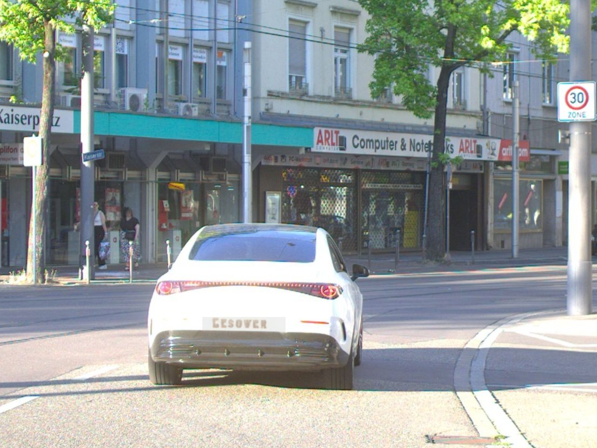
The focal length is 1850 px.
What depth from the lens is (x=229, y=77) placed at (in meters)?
54.2

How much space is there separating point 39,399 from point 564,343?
9.78 meters

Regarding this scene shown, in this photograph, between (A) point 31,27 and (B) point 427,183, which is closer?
(A) point 31,27

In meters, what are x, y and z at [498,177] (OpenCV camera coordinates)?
(7.23, -1.68, 67.03)

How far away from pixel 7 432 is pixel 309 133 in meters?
40.0

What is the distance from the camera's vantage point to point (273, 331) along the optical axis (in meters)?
15.2

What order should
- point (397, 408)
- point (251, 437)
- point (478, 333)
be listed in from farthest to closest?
point (478, 333)
point (397, 408)
point (251, 437)

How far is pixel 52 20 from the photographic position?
4138 cm

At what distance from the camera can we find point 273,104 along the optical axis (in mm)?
55570

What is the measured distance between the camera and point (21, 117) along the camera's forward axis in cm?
4276

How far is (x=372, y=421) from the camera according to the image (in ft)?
47.1

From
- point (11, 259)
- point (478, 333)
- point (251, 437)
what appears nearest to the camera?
point (251, 437)

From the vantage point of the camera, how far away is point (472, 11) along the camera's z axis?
53.3 metres

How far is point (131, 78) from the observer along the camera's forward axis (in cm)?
5041

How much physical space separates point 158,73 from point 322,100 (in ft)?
25.7

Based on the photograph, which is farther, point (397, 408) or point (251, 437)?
point (397, 408)

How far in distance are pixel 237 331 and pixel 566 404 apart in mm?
2984

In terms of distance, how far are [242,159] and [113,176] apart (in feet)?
18.8

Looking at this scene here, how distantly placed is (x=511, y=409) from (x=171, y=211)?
36.0 meters

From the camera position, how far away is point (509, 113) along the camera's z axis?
67.5 m

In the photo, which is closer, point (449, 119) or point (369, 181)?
point (369, 181)

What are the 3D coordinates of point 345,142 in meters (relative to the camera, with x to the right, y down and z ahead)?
(1.41, -2.42, 55.12)

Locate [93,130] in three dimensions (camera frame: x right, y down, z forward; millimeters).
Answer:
(-4965, -2263, 45003)
